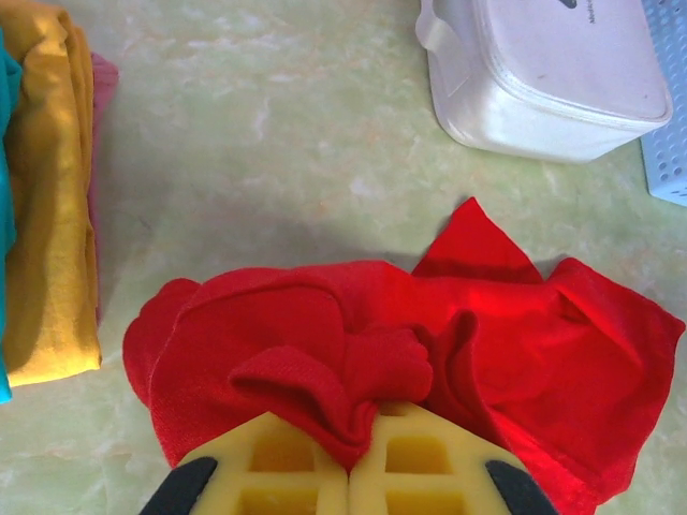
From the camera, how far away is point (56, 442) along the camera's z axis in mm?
244

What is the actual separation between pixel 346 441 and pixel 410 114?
1.261 feet

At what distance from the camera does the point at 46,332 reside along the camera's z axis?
0.22 meters

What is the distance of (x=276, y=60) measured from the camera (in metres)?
0.37

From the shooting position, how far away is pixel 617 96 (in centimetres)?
38.2

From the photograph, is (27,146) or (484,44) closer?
(27,146)

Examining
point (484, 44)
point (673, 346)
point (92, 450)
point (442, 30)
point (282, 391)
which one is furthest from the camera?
point (673, 346)

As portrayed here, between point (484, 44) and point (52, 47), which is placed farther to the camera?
point (484, 44)

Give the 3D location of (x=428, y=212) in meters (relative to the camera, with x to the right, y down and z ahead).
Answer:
(0.078, -0.040, 0.384)

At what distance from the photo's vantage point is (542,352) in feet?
1.19

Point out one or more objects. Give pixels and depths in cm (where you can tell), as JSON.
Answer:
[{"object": "folded yellow-orange t-shirt", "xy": [47, 215], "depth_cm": 22.4}, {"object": "red t-shirt", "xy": [461, 343]}, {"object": "teal t-shirt", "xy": [1, 163], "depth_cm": 19.9}]

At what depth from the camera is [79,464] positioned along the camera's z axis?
0.806 feet

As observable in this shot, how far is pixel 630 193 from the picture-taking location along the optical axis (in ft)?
1.64

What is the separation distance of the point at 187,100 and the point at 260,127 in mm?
59

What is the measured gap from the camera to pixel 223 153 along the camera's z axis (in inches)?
12.91

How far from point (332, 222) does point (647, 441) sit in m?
0.38

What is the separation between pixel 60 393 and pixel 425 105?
1.247 ft

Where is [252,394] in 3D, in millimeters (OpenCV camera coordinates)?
(-15, 22, 68)
